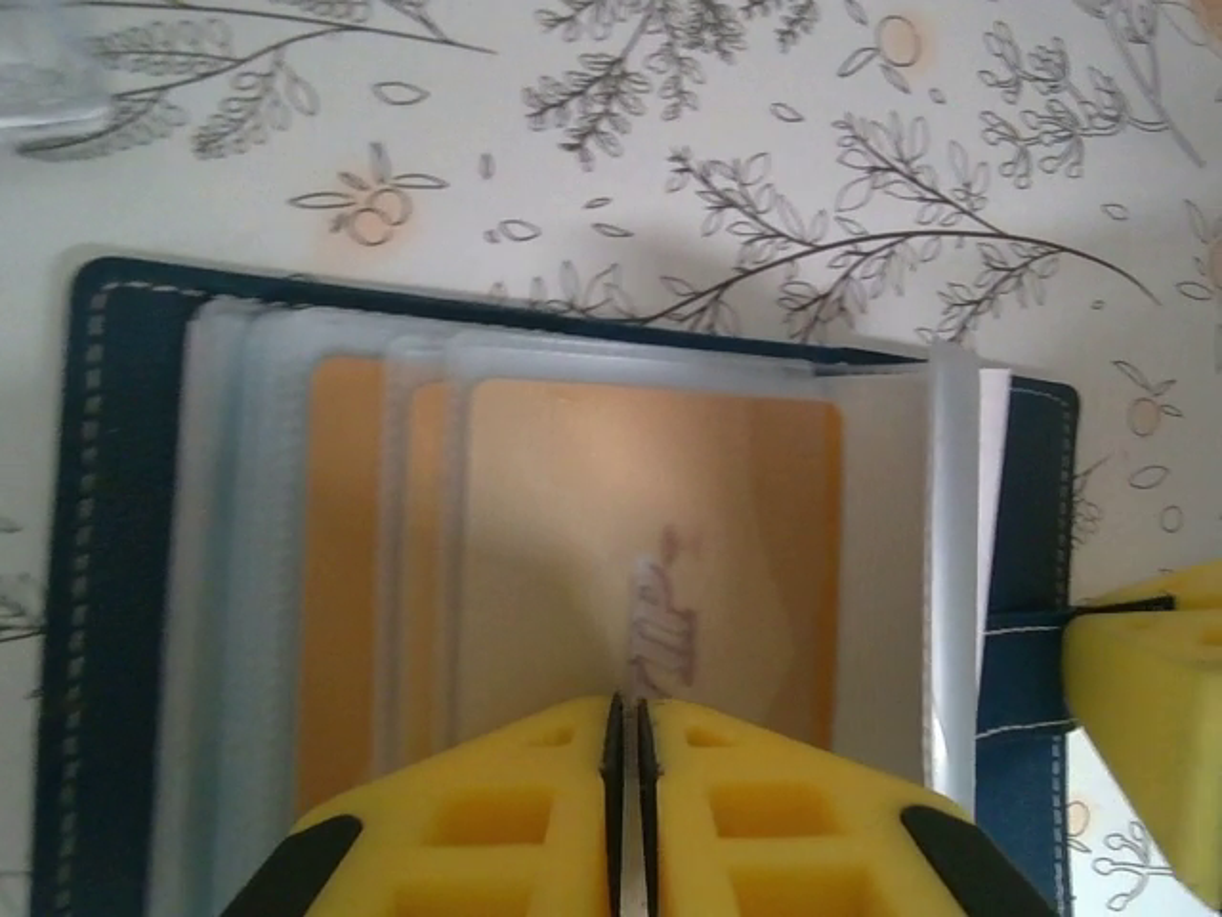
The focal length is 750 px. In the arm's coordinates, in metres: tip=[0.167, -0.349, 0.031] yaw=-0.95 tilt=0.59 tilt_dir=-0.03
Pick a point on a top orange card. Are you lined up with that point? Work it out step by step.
Top orange card: at (650, 516)
Going straight down, the gripper lands at: (588, 695)
Gap right in the picture ≈ 0.006 m
Gap up in the picture ≈ 0.027 m
Picture right, in the arm's axes = (cos(yaw), sin(yaw)) = (cos(-0.95), sin(-0.95)) = (0.582, -0.813)
Picture up, in the arm's axes = (-sin(yaw), cos(yaw)) = (0.813, 0.582)
Move = gap right · picture right + gap up · picture up = 0.006 · (0.582, -0.813) + 0.027 · (0.813, 0.582) = (0.025, 0.011) m
Goal = tip + move = (0.167, -0.349) + (0.025, 0.011) = (0.192, -0.338) m
Distance to move = √(0.025² + 0.011²) = 0.027 m
Lined up (within 0.02 m)? 0.027 ≥ 0.02, so no
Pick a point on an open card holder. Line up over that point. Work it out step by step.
Open card holder: at (105, 574)
Going straight down, the gripper lands at: (588, 695)
Gap right in the picture ≈ -0.061 m
Gap up in the picture ≈ 0.021 m
Picture right, in the arm's axes = (cos(yaw), sin(yaw)) = (cos(-0.95), sin(-0.95)) = (0.582, -0.813)
Picture up, in the arm's axes = (-sin(yaw), cos(yaw)) = (0.813, 0.582)
Move = gap right · picture right + gap up · picture up = -0.061 · (0.582, -0.813) + 0.021 · (0.813, 0.582) = (-0.018, 0.062) m
Goal = tip + move = (0.167, -0.349) + (-0.018, 0.062) = (0.149, -0.287) m
Distance to move = √((-0.018)² + 0.062²) = 0.065 m
Lined up to begin with (within 0.02 m)? 0.065 ≥ 0.02, so no
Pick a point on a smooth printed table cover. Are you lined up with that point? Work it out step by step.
Smooth printed table cover: at (766, 115)
Going straight down, the gripper lands at: (588, 695)
Gap right in the picture ≈ 0.031 m
Gap up in the picture ≈ 0.090 m
Picture right, in the arm's axes = (cos(yaw), sin(yaw)) = (cos(-0.95), sin(-0.95)) = (0.582, -0.813)
Picture up, in the arm's axes = (-sin(yaw), cos(yaw)) = (0.813, 0.582)
Move = gap right · picture right + gap up · picture up = 0.031 · (0.582, -0.813) + 0.090 · (0.813, 0.582) = (0.091, 0.027) m
Goal = tip + move = (0.167, -0.349) + (0.091, 0.027) = (0.258, -0.322) m
Distance to move = √(0.091² + 0.027²) = 0.095 m
Lined up (within 0.02 m)? 0.095 ≥ 0.02, so no
